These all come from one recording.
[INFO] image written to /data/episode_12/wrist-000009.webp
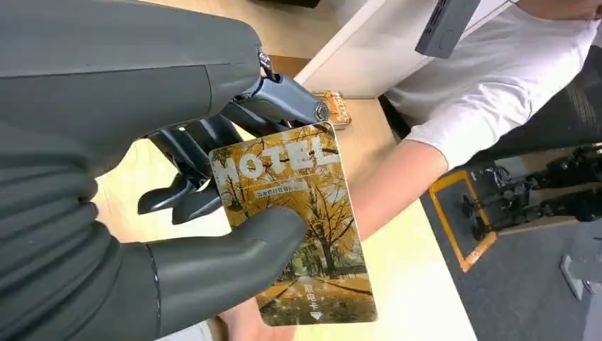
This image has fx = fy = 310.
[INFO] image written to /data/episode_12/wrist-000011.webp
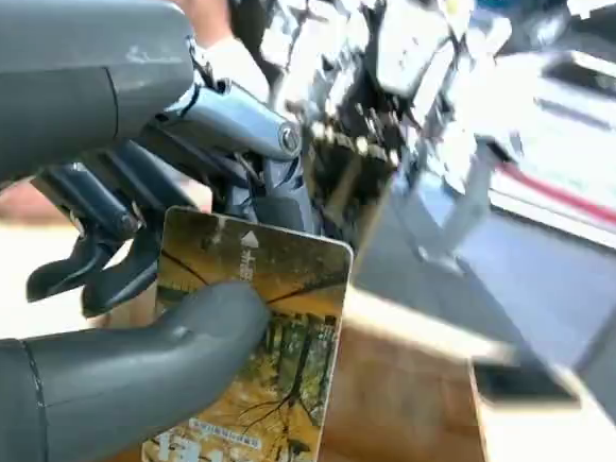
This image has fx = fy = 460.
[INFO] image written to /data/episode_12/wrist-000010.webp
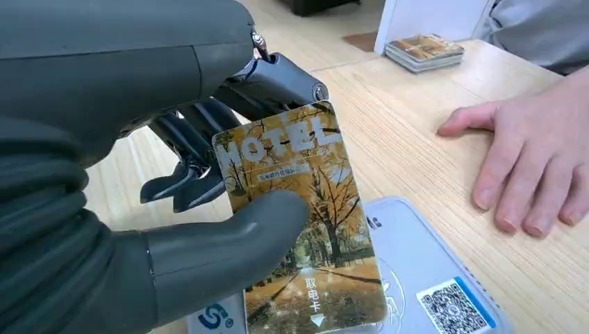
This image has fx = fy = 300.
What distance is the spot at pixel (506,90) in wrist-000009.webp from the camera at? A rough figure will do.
14 inches

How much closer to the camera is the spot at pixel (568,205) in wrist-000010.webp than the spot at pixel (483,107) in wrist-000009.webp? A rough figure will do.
7 inches

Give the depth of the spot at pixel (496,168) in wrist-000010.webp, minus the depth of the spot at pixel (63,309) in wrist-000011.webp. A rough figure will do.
-6 inches

